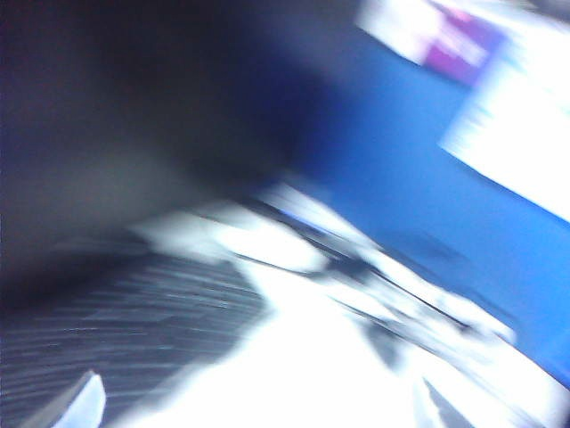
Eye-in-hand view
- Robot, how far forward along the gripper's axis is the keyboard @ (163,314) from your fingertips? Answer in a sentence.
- In the gripper's forward direction, the gap from the tips to the keyboard measures 11.9 inches.
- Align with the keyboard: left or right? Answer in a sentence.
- To line up with the keyboard, the gripper must shift left.
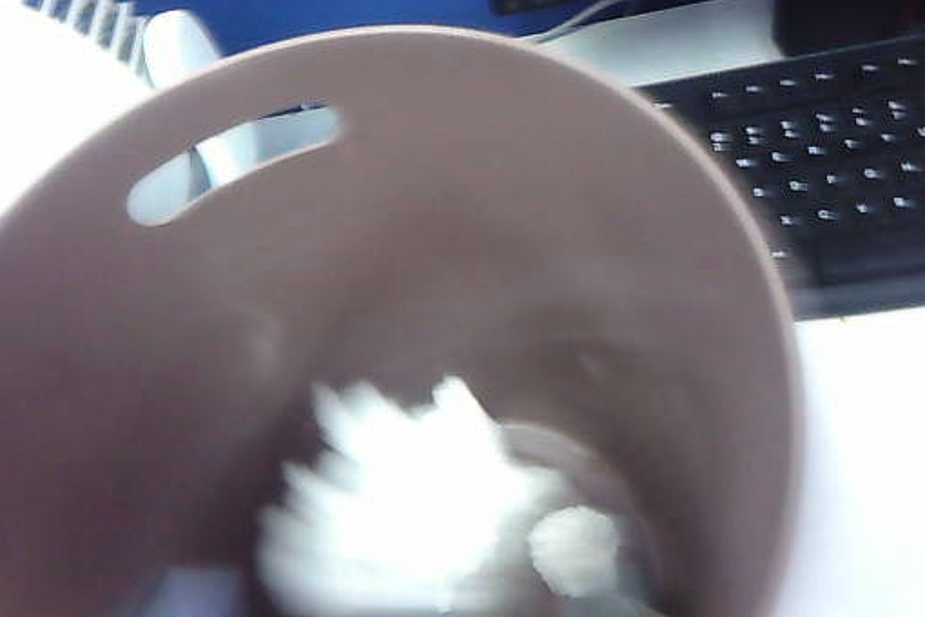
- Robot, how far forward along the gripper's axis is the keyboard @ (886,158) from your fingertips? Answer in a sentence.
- In the gripper's forward direction, the gap from the tips to the keyboard measures 13.9 inches.
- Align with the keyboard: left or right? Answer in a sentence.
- To line up with the keyboard, the gripper must shift right.
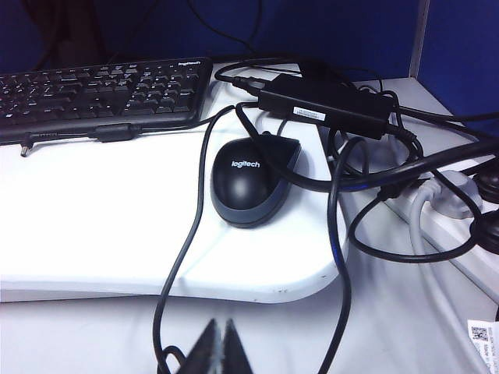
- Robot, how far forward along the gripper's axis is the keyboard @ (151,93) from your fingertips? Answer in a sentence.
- In the gripper's forward direction, the gap from the tips to the keyboard measures 13.0 inches.
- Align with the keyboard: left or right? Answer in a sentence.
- To line up with the keyboard, the gripper must shift left.
